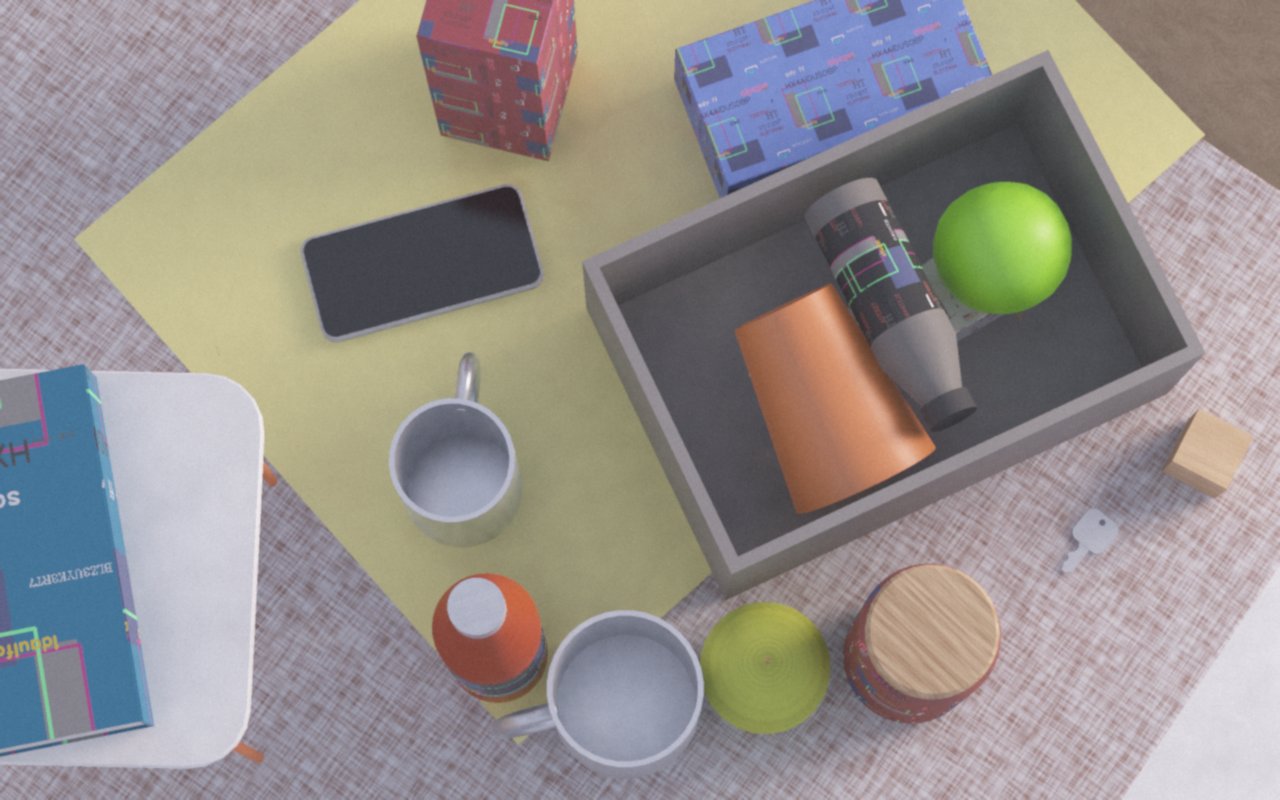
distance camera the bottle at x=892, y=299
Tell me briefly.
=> Roughly 1.62 m.
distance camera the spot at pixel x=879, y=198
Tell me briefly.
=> I'd say 1.65 m.
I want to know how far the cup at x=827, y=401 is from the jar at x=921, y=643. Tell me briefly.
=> That's roughly 0.15 m.
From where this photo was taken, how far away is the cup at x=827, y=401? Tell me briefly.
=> About 1.62 m.
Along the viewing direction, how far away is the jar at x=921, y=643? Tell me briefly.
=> The camera is 1.56 m from the jar at x=921, y=643.
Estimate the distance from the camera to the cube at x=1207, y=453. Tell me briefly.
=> I'd say 1.69 m.
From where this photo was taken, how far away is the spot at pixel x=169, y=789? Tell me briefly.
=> About 1.69 m.
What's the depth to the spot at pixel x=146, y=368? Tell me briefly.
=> I'd say 1.74 m.
